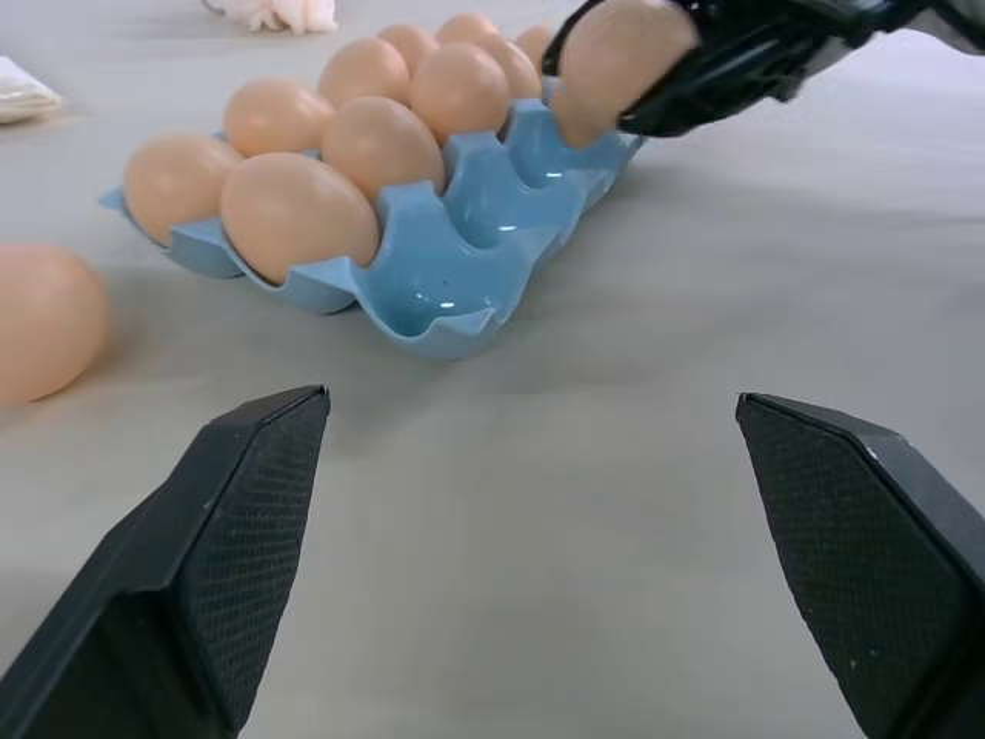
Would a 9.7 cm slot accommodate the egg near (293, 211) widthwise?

yes

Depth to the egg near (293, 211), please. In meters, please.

0.174 m

